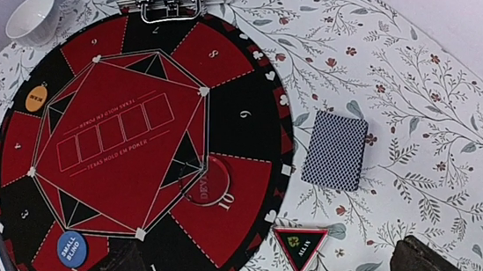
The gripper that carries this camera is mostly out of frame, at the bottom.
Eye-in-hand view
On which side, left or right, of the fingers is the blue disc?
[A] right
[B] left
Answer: B
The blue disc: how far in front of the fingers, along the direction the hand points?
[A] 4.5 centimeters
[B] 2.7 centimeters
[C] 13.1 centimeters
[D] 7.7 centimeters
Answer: C
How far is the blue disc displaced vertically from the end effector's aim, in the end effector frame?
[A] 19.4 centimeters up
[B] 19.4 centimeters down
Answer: B
